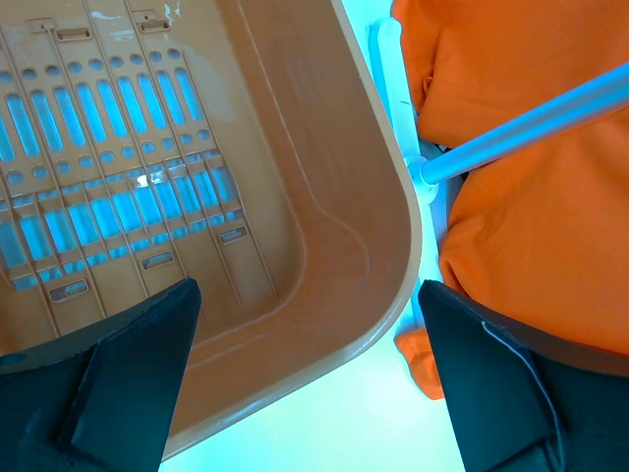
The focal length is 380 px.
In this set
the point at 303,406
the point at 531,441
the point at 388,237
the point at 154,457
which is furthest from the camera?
the point at 303,406

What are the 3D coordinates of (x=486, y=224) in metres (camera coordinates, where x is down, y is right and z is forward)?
(-0.015, 0.173, 0.385)

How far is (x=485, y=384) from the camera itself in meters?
0.096

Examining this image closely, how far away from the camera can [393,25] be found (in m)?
0.427

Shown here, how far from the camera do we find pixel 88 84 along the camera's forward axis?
30.6 centimetres

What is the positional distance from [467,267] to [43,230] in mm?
370

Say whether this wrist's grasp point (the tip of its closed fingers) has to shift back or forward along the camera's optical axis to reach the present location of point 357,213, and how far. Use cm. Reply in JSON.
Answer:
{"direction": "forward", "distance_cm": 11.7}

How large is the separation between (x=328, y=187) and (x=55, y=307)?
0.220m

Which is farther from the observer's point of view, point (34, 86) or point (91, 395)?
point (34, 86)

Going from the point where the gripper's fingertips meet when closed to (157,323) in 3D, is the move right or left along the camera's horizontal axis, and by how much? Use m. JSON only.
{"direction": "left", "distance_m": 0.043}

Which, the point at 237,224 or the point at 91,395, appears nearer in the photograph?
the point at 91,395

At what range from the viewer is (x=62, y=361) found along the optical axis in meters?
0.070

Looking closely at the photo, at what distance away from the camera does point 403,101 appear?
1.371 ft

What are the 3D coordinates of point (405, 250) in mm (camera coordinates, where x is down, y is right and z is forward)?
(6, 51, 220)

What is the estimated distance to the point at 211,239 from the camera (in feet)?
1.073

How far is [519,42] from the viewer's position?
1.179 feet

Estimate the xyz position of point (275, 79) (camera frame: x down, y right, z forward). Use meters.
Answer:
(-0.130, -0.033, 0.310)

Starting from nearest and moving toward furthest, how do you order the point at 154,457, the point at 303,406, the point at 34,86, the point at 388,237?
the point at 154,457, the point at 388,237, the point at 34,86, the point at 303,406

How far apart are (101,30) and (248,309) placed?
0.262 metres

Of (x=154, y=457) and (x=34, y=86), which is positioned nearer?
(x=154, y=457)

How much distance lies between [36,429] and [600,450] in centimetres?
9.2

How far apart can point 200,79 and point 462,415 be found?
333 millimetres

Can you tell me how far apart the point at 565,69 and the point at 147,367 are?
396 millimetres

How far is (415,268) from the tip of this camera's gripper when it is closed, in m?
0.088

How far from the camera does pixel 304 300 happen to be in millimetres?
323

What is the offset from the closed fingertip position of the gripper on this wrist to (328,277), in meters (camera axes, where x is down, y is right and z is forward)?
(0.011, 0.012, 0.151)

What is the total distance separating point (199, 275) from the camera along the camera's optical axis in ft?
1.049
